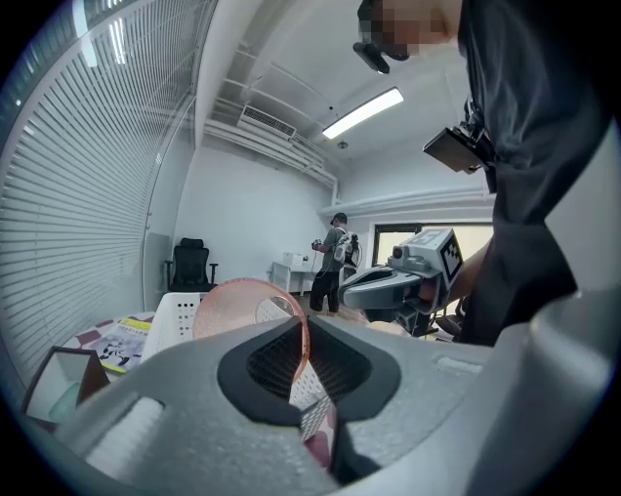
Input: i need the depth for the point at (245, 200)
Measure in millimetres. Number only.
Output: 2429
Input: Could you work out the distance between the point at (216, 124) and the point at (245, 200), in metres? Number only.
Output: 1.348
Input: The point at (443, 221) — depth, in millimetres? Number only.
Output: 1987
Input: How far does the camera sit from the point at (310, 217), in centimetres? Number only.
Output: 334.8
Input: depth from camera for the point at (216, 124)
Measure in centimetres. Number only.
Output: 155.7
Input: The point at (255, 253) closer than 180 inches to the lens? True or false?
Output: True.
